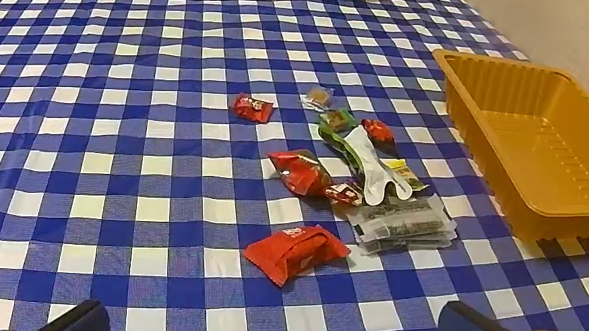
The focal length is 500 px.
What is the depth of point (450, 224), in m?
0.41
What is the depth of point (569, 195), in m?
0.49
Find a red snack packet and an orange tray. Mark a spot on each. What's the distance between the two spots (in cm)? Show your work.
Red snack packet: at (293, 250), depth ≈ 36.3 cm
Orange tray: at (563, 174), depth ≈ 51.6 cm
Offset in the image plane ≈ 32.8 cm
Depth offset = 51.6 − 36.3 = 15.3 cm
Distance = √(offset in the image plane² + depth offset²) = √(32.8² + 15.3²) = 36.2 cm
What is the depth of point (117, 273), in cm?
35.6
